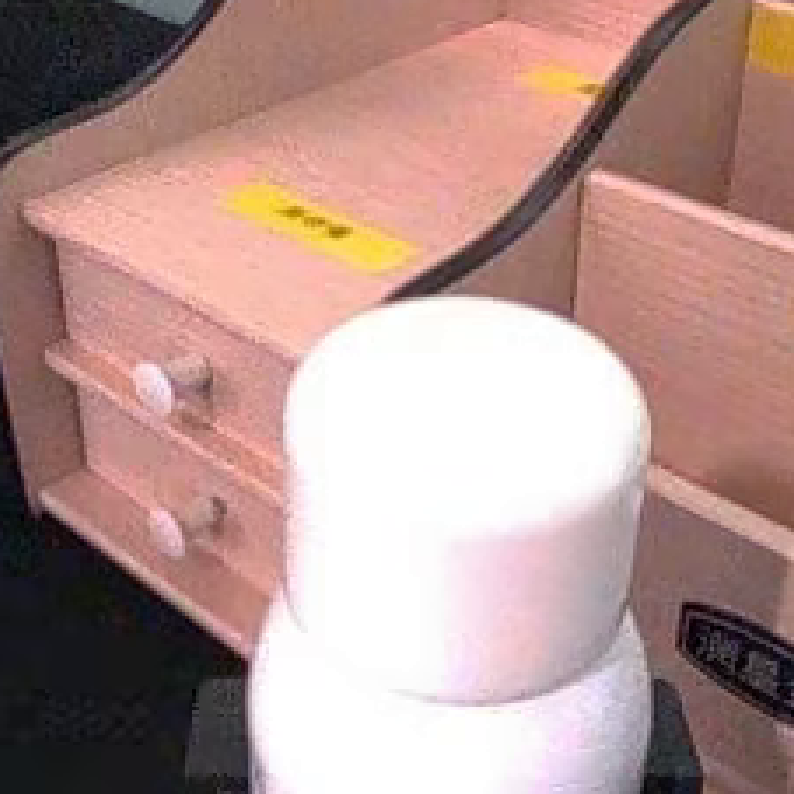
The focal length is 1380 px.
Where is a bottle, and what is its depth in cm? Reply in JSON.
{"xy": [445, 680], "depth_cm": 12.1}
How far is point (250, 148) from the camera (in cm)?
33.2
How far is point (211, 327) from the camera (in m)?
0.281
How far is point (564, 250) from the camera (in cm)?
27.4
